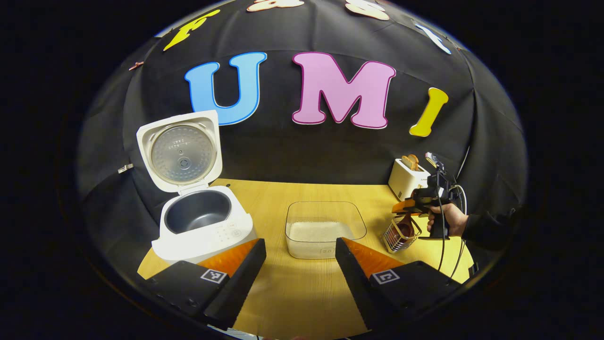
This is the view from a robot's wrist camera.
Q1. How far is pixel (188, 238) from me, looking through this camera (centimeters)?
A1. around 18.2cm

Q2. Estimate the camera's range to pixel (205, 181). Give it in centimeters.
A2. around 41.2cm

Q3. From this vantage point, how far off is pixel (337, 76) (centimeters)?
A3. around 38.1cm

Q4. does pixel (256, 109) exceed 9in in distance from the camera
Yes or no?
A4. yes

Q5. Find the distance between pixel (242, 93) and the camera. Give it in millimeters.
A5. around 419mm

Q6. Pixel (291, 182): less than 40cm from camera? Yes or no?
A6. no

